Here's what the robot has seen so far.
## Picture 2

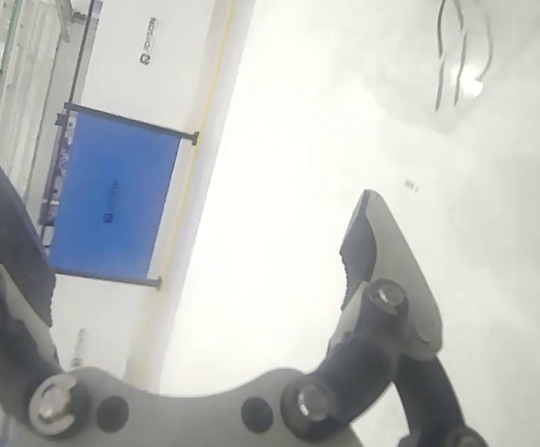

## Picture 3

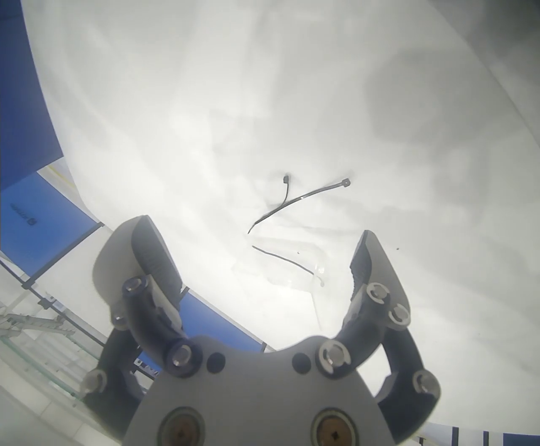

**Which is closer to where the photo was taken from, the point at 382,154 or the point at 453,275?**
the point at 382,154

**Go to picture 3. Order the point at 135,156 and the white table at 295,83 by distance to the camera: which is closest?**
the white table at 295,83

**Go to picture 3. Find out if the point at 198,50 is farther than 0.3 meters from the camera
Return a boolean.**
false

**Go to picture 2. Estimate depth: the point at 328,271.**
0.31 meters

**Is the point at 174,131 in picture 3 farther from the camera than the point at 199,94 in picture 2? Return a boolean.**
false

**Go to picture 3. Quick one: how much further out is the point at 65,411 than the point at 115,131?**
2.23 meters

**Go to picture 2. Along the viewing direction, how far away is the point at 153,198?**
2.67 meters

